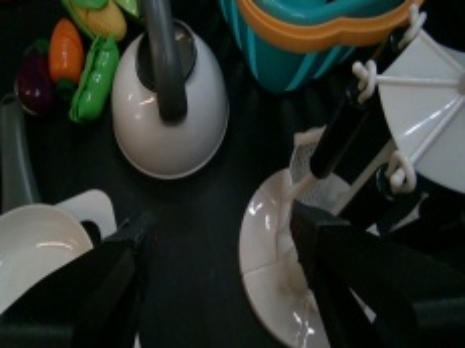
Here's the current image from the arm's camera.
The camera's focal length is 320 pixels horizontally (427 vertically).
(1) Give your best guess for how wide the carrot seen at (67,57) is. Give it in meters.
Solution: approximately 0.035 meters
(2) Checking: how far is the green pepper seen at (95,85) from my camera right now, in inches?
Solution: approximately 12.9 inches
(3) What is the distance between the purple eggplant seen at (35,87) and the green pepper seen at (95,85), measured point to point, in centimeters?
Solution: approximately 6.2 centimeters
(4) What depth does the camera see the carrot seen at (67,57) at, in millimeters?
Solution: approximately 337 millimeters
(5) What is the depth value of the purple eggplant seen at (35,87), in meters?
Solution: approximately 0.324 meters
